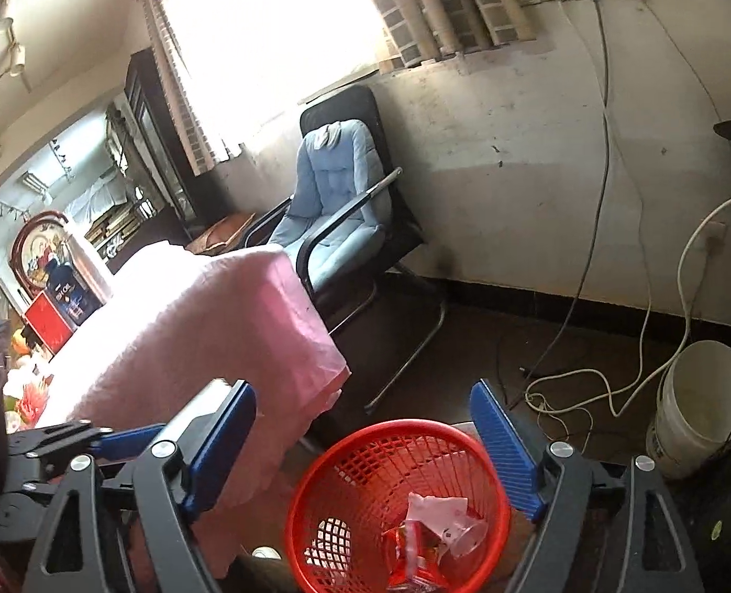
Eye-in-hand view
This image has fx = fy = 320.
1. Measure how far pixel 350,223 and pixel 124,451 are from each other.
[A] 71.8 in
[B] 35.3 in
B
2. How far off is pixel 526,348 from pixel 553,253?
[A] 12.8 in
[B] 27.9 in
A
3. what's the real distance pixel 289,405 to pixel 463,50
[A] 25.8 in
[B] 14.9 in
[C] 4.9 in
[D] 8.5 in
A
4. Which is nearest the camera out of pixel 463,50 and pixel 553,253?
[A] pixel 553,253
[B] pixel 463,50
B
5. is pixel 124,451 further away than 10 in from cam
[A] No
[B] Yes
A
